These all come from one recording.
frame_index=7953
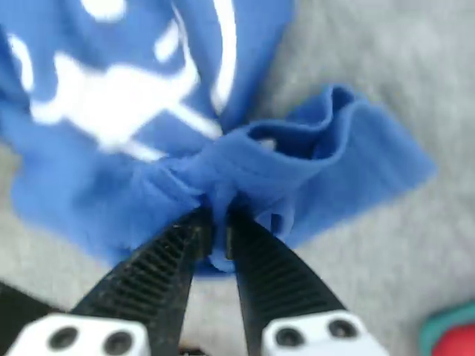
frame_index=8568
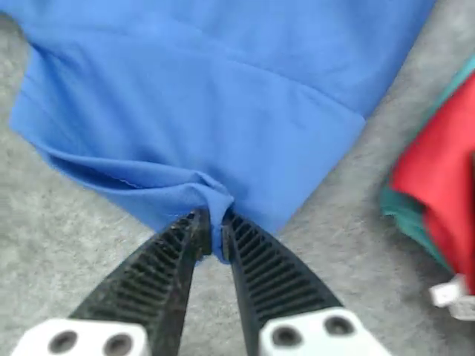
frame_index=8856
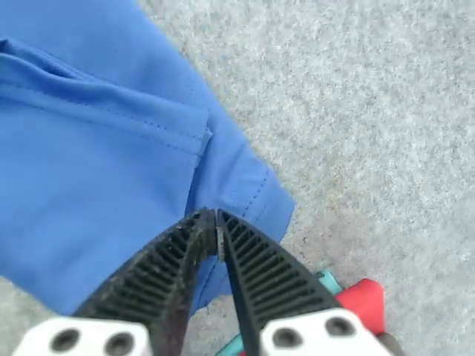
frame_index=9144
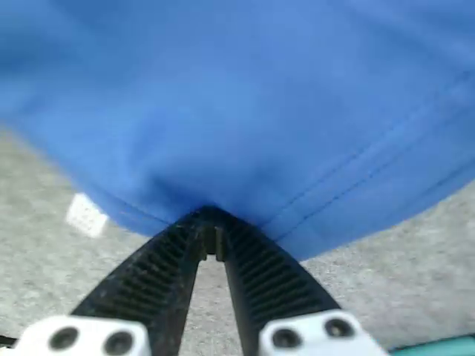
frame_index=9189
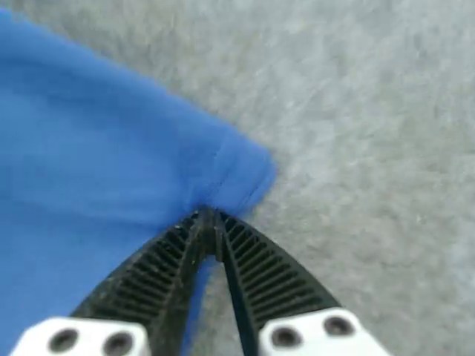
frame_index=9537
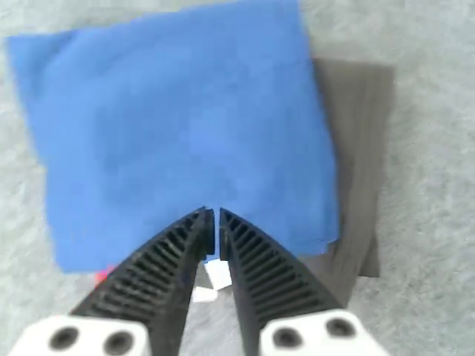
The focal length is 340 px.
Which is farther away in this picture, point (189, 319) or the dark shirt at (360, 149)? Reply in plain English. Between point (189, 319) and the dark shirt at (360, 149), the object deeper in the scene is point (189, 319).
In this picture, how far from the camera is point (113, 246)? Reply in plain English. The camera is separated from point (113, 246) by 184 millimeters.
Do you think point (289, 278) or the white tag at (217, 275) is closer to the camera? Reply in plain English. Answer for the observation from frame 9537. Of point (289, 278) and the white tag at (217, 275), the lower depth value goes to point (289, 278).
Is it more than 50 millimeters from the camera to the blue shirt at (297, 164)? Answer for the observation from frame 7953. Yes.
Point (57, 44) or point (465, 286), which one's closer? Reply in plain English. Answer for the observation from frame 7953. Weighing point (465, 286) against point (57, 44) for camera distance, the nearer is point (57, 44).
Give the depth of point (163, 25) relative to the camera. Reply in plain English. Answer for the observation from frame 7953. The depth of point (163, 25) is 104 millimeters.
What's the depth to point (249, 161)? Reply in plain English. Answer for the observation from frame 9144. Point (249, 161) lies at roughly 128 millimeters from the camera.
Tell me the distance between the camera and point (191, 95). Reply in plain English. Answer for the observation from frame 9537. As far as I can tell, point (191, 95) is 183 millimeters from the camera.
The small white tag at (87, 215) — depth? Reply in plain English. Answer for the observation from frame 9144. The estimated depth of the small white tag at (87, 215) from the camera is 160 millimeters.
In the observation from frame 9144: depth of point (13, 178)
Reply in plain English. From the lens, point (13, 178) is about 152 millimeters away.
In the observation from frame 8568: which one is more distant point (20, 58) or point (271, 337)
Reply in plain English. Measured from the camera, the farther of point (20, 58) and point (271, 337) is point (20, 58).
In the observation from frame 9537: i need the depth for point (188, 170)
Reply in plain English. From where the picture was taken, point (188, 170) is about 181 millimeters away.
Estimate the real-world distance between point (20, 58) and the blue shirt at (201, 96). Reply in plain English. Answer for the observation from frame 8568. The distance separating point (20, 58) and the blue shirt at (201, 96) is roughly 78 millimeters.
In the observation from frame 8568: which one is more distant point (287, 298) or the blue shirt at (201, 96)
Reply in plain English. Of point (287, 298) and the blue shirt at (201, 96), the camera is farther from the blue shirt at (201, 96).
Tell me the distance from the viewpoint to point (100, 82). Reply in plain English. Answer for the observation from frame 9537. The estimated depth of point (100, 82) from the camera is 183 millimeters.
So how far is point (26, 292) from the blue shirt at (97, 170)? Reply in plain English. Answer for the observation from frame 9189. A string stretched from point (26, 292) to the blue shirt at (97, 170) would measure 54 millimeters.
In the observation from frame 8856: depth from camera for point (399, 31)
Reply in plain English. Point (399, 31) is at a depth of 193 millimeters.
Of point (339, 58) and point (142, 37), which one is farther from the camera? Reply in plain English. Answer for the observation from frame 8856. Given point (142, 37) and point (339, 58), the farther one from the lens is point (339, 58).
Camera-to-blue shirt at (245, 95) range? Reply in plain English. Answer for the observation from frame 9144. Along the camera's viewing axis, the blue shirt at (245, 95) is 115 millimeters out.
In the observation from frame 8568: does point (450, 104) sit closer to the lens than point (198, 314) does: Yes.
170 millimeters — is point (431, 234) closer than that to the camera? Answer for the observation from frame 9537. No.
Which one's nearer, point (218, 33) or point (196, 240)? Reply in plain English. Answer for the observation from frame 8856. Looking at point (218, 33) and point (196, 240), the camera sits closer to point (196, 240).
